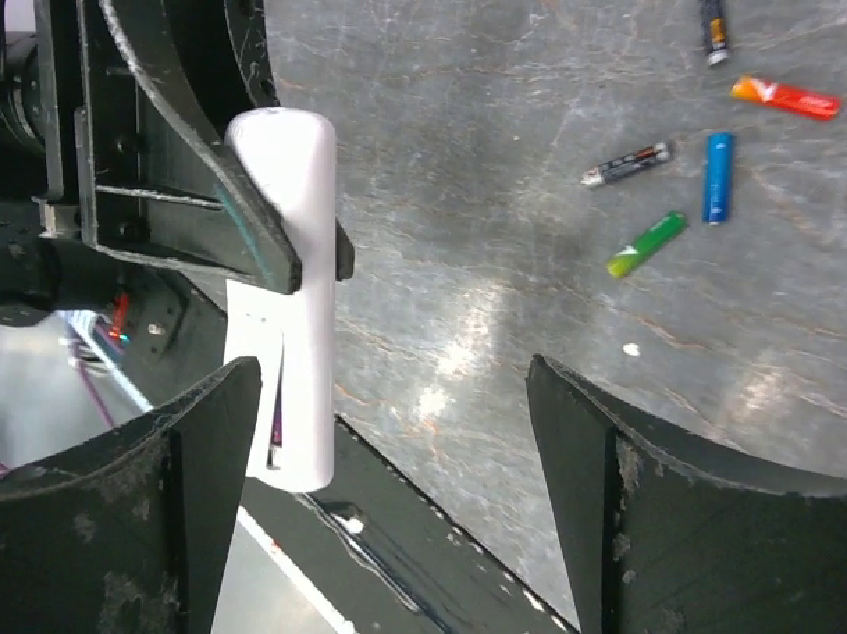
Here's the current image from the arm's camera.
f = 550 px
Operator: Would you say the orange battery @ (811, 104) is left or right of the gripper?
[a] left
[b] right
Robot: b
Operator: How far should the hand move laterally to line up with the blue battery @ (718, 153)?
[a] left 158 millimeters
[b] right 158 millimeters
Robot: b
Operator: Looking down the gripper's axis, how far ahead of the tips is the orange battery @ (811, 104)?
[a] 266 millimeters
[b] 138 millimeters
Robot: b
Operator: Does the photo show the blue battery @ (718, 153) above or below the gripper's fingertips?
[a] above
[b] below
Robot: a
